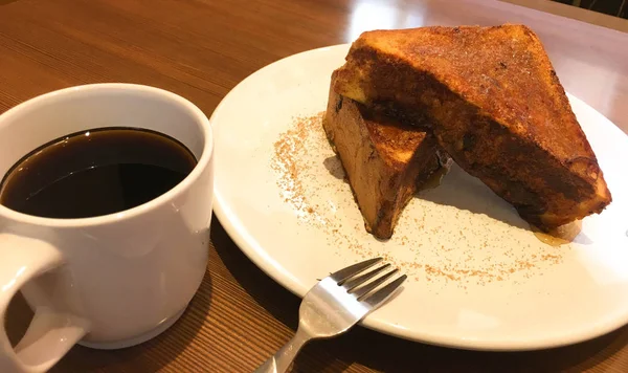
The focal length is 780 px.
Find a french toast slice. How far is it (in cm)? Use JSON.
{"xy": [485, 111], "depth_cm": 35.5}
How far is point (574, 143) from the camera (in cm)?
36.4
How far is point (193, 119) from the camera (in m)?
0.289
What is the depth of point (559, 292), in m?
0.325
